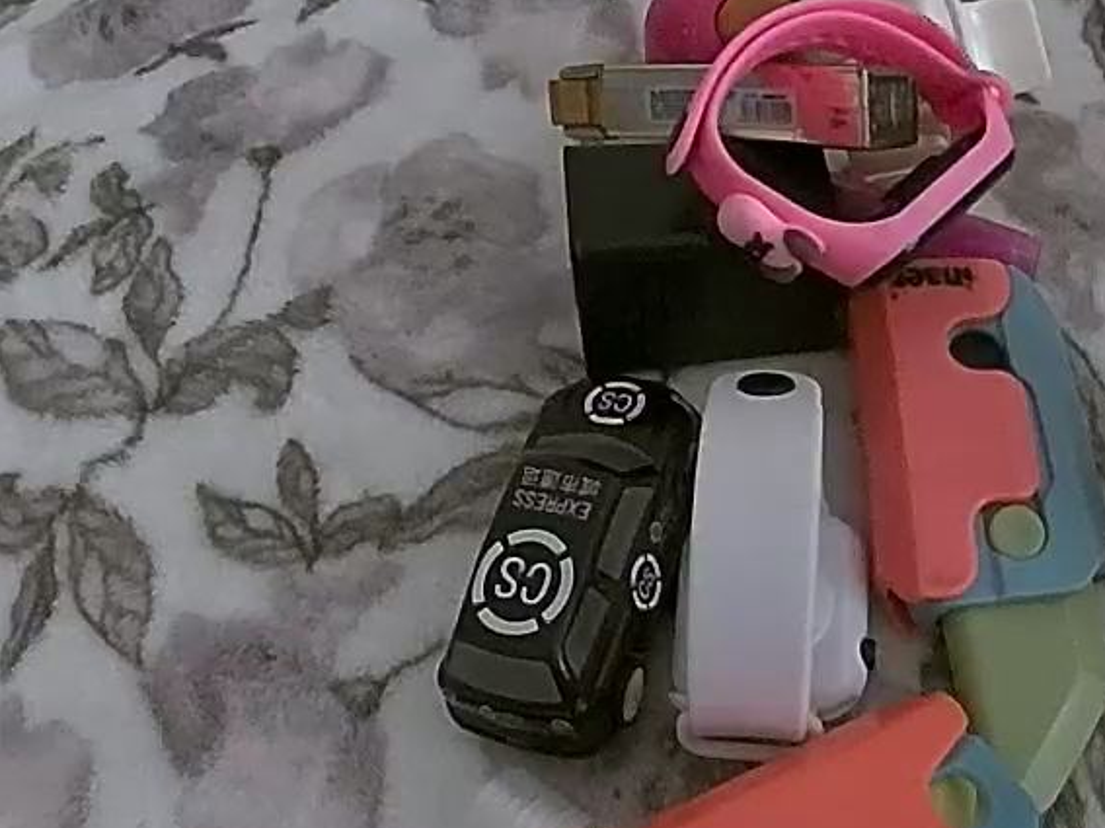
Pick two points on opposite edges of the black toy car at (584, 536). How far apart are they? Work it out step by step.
Real span ≈ 7.1 cm
Endpoints: (519, 747), (635, 377)
Span in pixels = sqrt((635 - 519)^2 + (747 - 377)^2) = 388 px
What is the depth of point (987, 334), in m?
0.204
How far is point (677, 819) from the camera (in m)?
0.167
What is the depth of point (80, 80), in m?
0.323
